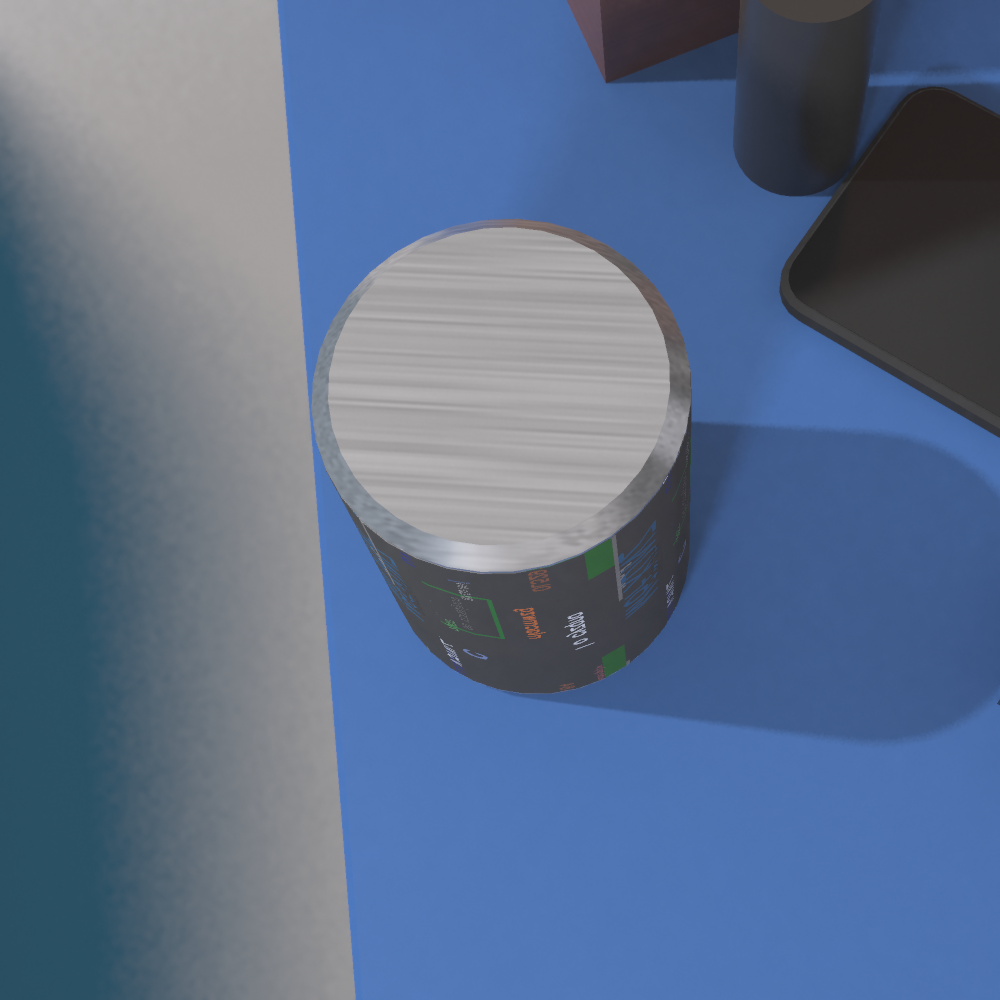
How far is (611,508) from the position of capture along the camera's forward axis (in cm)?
34.0

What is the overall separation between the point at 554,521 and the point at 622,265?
0.055 meters

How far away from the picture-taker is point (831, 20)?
403 mm

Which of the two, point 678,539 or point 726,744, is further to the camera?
point 726,744

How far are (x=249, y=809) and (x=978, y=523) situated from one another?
0.684m

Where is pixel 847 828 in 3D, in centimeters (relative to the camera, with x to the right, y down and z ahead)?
(8.1, 7.6, 42.4)

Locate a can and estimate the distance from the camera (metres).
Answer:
[514,449], 0.345 metres

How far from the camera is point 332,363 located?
0.354 metres

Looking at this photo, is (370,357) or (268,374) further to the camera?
(268,374)

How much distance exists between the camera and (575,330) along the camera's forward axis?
35.1 cm

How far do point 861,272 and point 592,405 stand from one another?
0.465ft

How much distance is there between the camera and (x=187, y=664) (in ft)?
3.558

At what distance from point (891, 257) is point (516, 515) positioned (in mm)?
167

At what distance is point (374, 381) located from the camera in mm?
352

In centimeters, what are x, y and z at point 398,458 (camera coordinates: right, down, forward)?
(-1.9, -0.8, 34.6)

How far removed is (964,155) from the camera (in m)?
0.468

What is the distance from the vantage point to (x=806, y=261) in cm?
46.3

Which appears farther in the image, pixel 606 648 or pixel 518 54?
pixel 518 54
